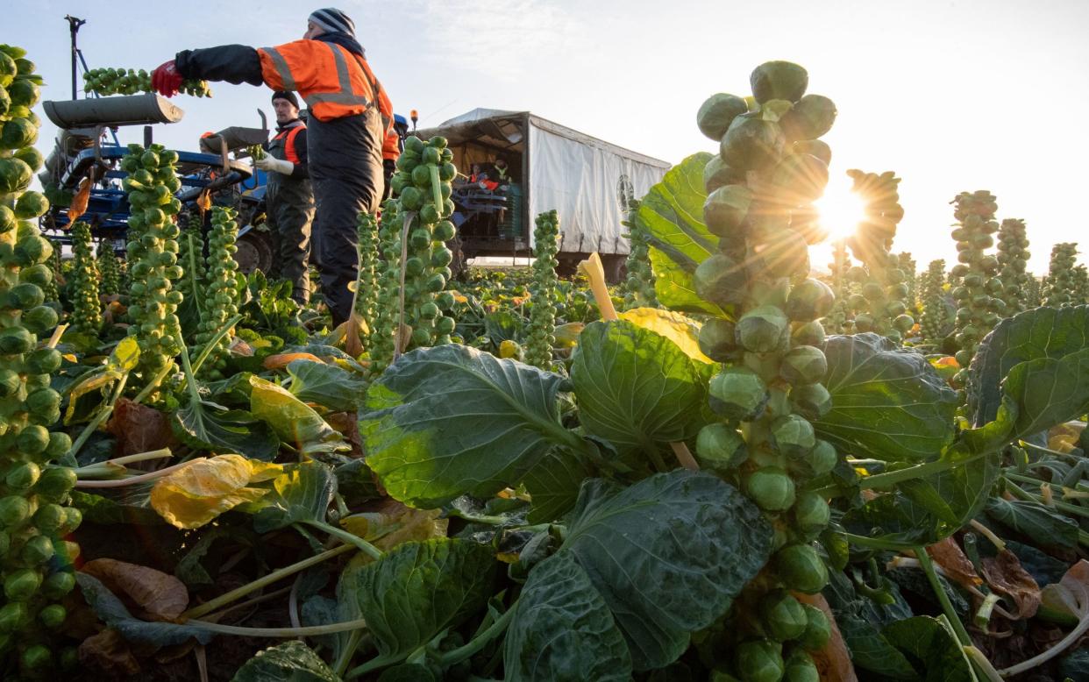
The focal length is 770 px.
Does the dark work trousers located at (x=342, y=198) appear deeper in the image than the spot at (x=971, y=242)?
Yes.
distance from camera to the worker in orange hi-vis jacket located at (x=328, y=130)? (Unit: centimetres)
~445.4 cm.
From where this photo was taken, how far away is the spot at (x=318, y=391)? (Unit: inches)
~77.9 in.
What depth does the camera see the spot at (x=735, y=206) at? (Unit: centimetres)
~116.0 cm.
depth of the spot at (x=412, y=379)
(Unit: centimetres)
~134.7 cm.
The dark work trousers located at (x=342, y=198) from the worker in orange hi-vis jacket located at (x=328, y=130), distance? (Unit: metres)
~0.417 m.
